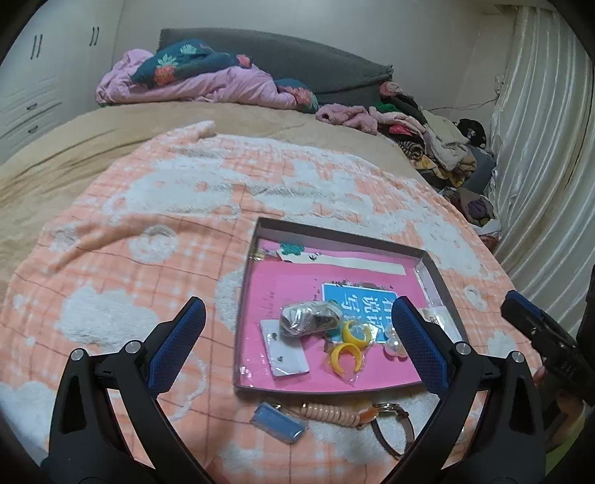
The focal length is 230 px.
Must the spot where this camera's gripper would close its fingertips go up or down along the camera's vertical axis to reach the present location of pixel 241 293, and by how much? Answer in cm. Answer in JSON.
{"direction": "down", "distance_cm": 2.2}

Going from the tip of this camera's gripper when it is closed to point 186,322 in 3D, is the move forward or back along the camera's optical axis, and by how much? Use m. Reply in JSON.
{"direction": "back", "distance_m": 0.046}

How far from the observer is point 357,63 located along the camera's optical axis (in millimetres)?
1550

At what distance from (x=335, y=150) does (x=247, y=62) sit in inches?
47.36

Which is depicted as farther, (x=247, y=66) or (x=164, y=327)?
(x=247, y=66)

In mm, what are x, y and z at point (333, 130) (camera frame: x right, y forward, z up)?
(191, 1114, 562)

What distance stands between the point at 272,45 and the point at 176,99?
1005 mm

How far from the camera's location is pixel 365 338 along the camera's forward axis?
238mm

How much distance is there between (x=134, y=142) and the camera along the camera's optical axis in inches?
20.47

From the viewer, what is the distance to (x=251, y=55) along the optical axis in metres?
1.435

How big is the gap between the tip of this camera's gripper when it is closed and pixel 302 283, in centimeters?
16.3

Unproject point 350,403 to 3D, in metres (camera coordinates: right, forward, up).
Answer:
(0.057, 0.192, -0.176)

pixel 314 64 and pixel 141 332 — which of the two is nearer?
pixel 141 332

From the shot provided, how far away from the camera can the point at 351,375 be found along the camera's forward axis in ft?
0.689

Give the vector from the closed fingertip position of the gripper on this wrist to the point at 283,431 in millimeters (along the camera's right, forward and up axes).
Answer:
(-10, 5, -123)

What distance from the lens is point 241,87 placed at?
3.675ft

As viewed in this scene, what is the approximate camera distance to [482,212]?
121.3cm

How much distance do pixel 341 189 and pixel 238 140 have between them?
0.358 m

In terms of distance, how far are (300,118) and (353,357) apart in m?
1.250

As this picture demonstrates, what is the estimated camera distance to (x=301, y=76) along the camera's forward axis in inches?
62.13

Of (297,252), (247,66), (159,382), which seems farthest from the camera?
(247,66)

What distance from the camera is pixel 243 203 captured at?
39.0 cm

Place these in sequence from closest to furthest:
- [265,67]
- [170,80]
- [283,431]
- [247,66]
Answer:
[283,431], [170,80], [247,66], [265,67]

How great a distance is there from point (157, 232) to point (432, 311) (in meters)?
0.419

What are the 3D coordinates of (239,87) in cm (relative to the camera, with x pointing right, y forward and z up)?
(-34.1, 111.6, 88.3)

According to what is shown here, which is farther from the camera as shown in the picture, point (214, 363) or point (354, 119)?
point (354, 119)

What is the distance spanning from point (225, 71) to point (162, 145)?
955mm
